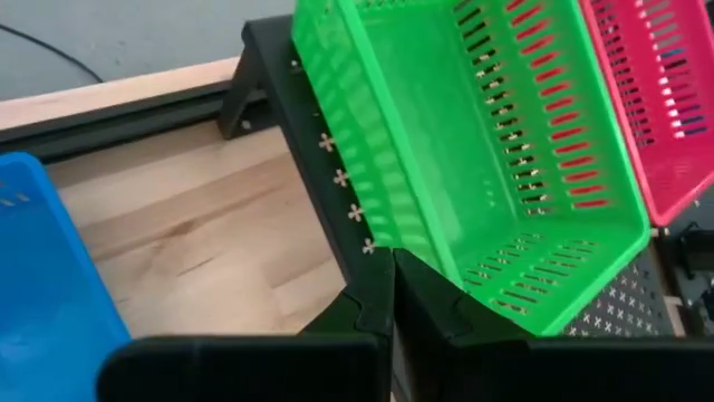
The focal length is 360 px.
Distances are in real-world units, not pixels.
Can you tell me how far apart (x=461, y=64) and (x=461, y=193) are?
69mm

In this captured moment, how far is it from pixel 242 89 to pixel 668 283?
2.052 ft

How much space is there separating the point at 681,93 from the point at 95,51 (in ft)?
3.753

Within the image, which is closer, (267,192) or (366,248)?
(366,248)

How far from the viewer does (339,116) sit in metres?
0.137

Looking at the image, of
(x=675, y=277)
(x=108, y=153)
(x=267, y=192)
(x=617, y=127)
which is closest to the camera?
(x=617, y=127)

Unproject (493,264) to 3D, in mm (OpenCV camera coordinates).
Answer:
(65, 29, 174)

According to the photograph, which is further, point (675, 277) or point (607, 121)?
point (675, 277)

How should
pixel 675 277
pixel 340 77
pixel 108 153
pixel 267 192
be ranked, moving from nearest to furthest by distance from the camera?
pixel 340 77 < pixel 108 153 < pixel 267 192 < pixel 675 277

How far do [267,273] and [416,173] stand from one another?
19.5 centimetres

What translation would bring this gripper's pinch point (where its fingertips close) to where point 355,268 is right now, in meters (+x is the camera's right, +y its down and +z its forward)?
(-0.012, 0.008, 0.045)

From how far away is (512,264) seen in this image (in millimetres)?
168

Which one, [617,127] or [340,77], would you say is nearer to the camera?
[340,77]

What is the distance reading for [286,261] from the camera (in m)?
0.278

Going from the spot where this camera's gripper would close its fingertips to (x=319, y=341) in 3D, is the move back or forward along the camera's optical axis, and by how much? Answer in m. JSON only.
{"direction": "back", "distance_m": 0.075}

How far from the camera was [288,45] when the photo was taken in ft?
0.487

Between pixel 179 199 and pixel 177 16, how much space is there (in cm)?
98.3

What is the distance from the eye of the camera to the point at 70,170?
222 mm

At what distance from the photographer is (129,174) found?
0.236 metres

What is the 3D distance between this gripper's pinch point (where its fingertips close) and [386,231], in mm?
33

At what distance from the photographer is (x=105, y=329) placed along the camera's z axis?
0.221 m

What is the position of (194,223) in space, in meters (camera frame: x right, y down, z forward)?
(-0.115, 0.014, 0.251)

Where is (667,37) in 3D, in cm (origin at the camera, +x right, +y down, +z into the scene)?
(18.5, -10.0, 21.4)

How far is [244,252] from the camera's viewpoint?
10.42 inches

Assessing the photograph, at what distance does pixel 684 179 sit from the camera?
19.2 cm

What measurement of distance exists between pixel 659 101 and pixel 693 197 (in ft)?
0.269

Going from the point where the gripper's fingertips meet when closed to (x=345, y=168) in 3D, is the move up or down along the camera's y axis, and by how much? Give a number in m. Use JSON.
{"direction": "up", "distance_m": 0.035}
